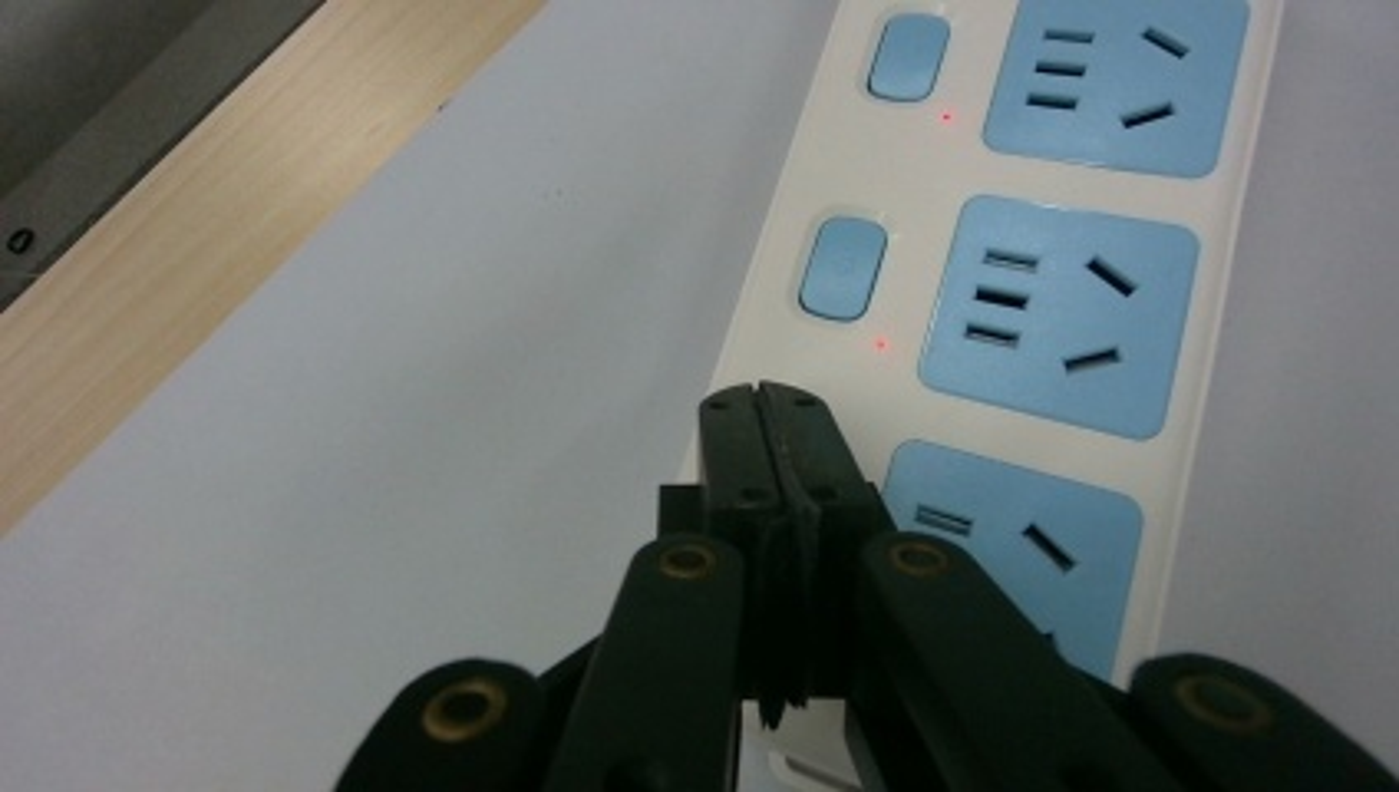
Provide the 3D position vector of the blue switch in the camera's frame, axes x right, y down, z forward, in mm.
24, -22, 118
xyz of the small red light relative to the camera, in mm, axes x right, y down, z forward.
29, -8, 113
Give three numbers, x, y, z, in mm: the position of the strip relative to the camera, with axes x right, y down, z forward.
28, -43, 123
